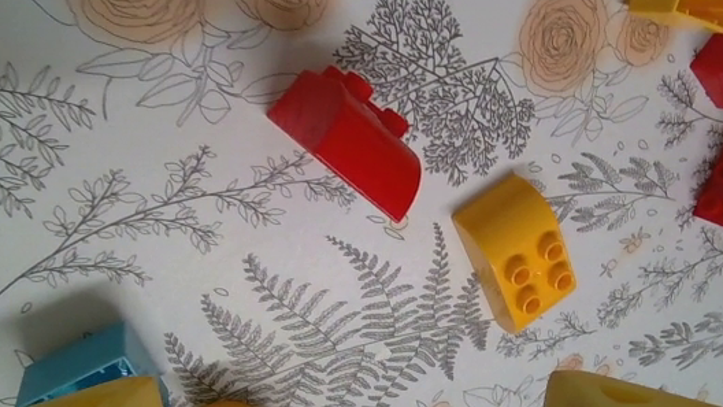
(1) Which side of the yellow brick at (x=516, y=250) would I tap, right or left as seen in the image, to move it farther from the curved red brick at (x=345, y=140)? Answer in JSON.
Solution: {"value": "left"}
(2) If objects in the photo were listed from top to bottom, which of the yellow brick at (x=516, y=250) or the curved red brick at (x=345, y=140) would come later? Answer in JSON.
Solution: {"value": "the yellow brick"}
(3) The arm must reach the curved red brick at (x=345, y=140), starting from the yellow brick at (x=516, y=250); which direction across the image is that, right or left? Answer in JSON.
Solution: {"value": "left"}
